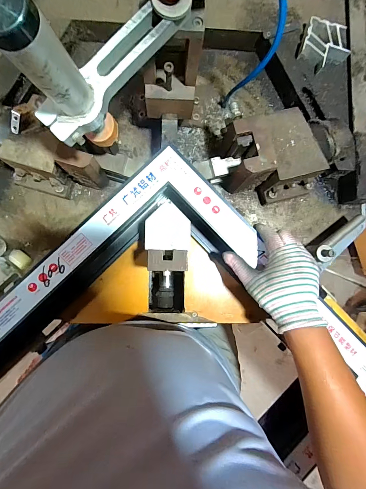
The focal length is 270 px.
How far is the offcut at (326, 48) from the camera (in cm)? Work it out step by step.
Edge pixels: (316, 16), (316, 74)
True size ≈ 10.0 cm
Size in pixels = 74 - 16 = 58 px
Depth = focal length × true size / size in pixels = 270 × 10.0 / 58 = 46.6 cm
